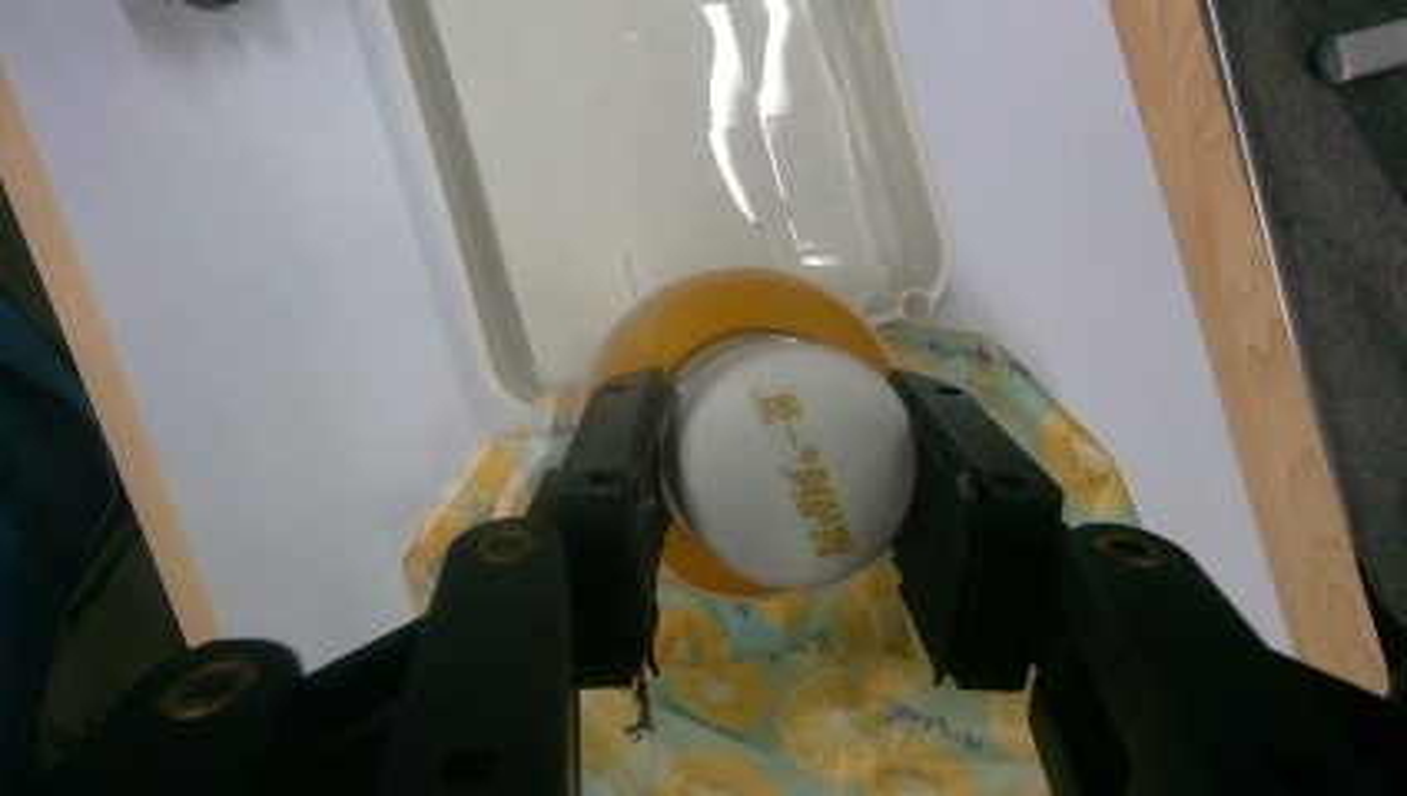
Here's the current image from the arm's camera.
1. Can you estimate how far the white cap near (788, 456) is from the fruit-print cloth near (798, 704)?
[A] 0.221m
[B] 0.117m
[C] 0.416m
A
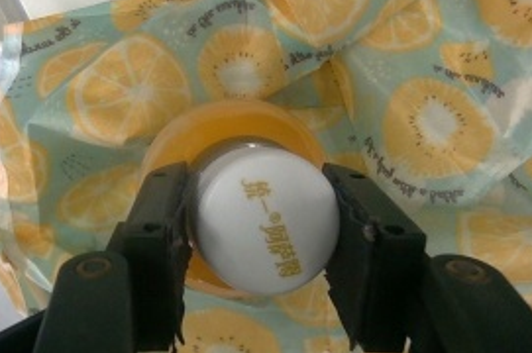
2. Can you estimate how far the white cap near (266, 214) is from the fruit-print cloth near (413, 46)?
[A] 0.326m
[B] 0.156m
B
